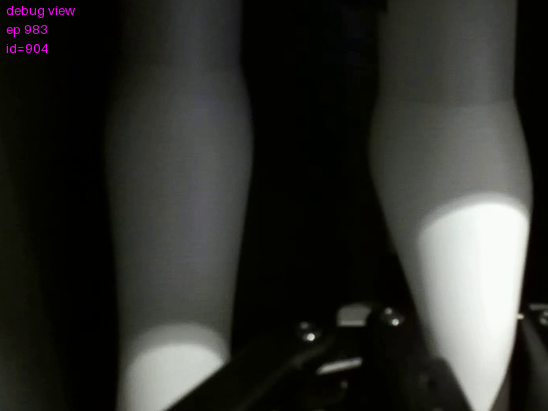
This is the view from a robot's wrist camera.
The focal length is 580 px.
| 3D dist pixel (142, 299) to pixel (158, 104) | 4.7 centimeters |
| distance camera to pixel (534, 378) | 11.5 centimeters |
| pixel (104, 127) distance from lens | 15.0 centimeters |
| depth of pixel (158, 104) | 14.3 centimeters |
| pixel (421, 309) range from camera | 13.5 centimeters |
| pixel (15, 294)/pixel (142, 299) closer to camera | pixel (15, 294) |
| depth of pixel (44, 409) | 12.7 centimeters |
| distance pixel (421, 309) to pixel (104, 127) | 8.9 centimeters |
